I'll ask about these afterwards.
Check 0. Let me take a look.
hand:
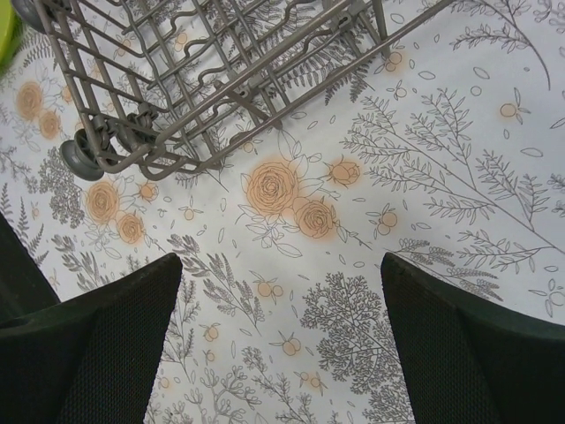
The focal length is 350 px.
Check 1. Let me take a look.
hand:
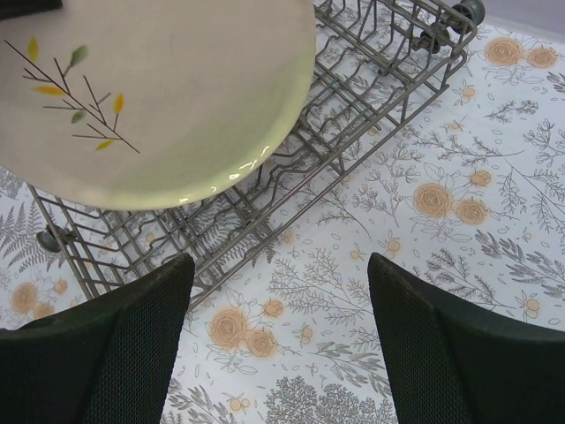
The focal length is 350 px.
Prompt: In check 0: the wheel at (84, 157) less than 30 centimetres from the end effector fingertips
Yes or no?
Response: Yes.

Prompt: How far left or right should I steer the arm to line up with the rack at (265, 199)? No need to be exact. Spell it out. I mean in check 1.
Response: Left: two centimetres.

